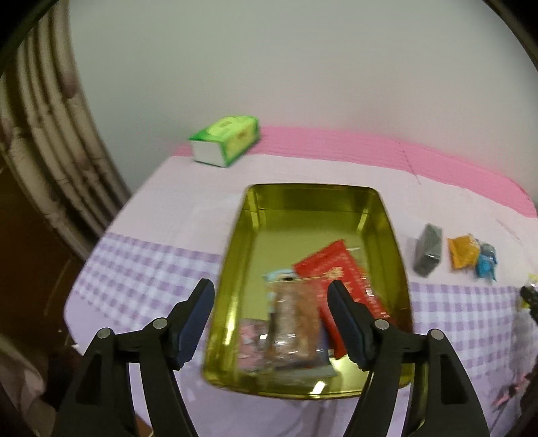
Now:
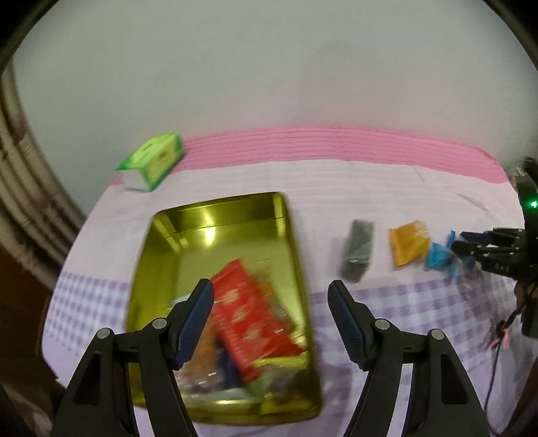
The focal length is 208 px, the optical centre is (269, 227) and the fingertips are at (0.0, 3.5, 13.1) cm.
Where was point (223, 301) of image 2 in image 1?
[325, 277]
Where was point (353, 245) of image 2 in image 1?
[428, 244]
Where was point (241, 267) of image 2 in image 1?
[345, 247]
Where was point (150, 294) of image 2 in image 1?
[233, 267]
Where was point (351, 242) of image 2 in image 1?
[426, 242]
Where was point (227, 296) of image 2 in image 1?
[331, 273]
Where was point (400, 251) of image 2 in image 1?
[457, 257]
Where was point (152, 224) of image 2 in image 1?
[246, 195]
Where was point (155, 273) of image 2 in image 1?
[239, 245]
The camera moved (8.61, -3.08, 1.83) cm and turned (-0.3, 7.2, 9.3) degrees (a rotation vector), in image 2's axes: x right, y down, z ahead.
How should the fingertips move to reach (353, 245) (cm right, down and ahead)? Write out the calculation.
Match in image 1: (428, 244)
Lens distortion: too large to triangulate
Estimated depth ~ 21.4 cm
Right of the camera ~ 9.2 cm
Down from the camera ~ 2.0 cm
From the fingertips = (right, down, depth) - fingertips = (9.2, 2.0, 21.4) - (0.0, 3.5, 13.1) = (9.2, -1.5, 8.3) cm
If I closed now, would that point be between the fingertips? no
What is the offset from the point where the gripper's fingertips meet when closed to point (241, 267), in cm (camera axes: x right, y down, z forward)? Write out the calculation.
Match in image 1: (345, 247)
Lens distortion: small
With the camera's turn undone = (345, 247) rotated by (0.3, -7.2, -9.3) degrees = (319, 235)
Shift in x = 319 - 241 = 78 px
Pixels from centre = 319 - 269 = 50 px
Depth = (focal length * move right - pixels from centre * move ahead) / shift = (208 * 8.61 - 50 * 1.83) / 78 = (1790.88 - 91.5) / 78 = 1699.38 / 78 = 21.8 cm
Right of the camera = (x - centre x) * depth / focal length = (241 - 269) * 21.8 / 208 = -2.9 cm
Down from the camera = (y - centre y) * depth / focal length = (267 - 227) * 21.8 / 208 = 4.2 cm
From the fingertips = (right, down, depth) - fingertips = (-2.9, 4.2, 21.8) - (0.0, 3.5, 13.1) = (-2.9, 0.7, 8.7) cm
If I closed now, would that point be between the fingertips? no
